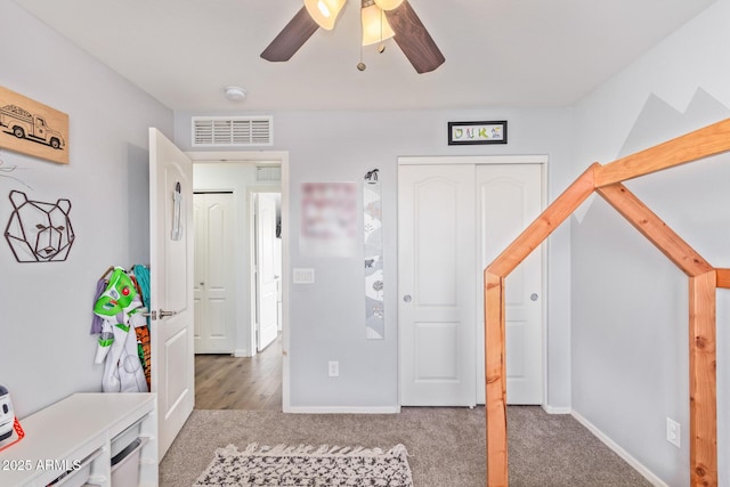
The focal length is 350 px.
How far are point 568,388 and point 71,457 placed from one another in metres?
3.18

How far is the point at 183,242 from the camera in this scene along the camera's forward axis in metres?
2.57

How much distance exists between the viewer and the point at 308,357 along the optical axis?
113 inches

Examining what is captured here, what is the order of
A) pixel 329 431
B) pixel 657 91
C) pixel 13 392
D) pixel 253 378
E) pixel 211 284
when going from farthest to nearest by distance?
1. pixel 211 284
2. pixel 253 378
3. pixel 329 431
4. pixel 657 91
5. pixel 13 392

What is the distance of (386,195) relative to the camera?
2.89 meters

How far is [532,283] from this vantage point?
2.96 m

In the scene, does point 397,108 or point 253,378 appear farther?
point 253,378

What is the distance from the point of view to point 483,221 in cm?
296

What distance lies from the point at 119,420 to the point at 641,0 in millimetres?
3019

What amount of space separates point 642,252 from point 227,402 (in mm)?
3327

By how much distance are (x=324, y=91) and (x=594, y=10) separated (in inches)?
64.2

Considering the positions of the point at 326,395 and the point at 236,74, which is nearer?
the point at 236,74

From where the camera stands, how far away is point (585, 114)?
2.66 m

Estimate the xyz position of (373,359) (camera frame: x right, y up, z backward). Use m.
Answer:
(0.07, -0.95, -2.88)

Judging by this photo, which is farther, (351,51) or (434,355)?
(434,355)

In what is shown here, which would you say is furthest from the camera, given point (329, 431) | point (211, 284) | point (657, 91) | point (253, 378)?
point (211, 284)

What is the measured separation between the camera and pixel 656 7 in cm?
165

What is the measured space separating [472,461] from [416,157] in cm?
220

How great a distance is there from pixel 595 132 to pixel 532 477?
233 cm

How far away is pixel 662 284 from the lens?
1981mm

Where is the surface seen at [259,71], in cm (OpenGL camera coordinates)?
(-67, 109, -223)

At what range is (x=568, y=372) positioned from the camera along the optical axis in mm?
2873

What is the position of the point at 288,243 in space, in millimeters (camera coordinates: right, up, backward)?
(-631, 0, -2889)
